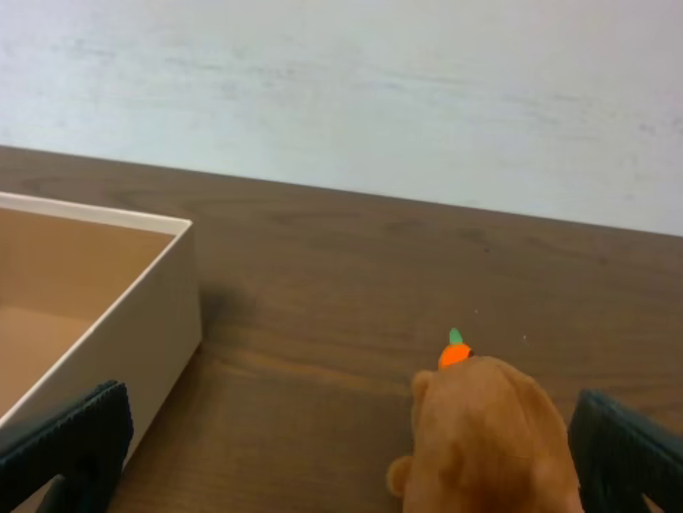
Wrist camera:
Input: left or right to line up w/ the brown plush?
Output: right
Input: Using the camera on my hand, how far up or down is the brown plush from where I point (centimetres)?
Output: down 7.9 cm
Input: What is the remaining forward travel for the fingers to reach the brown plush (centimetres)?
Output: 5.9 cm
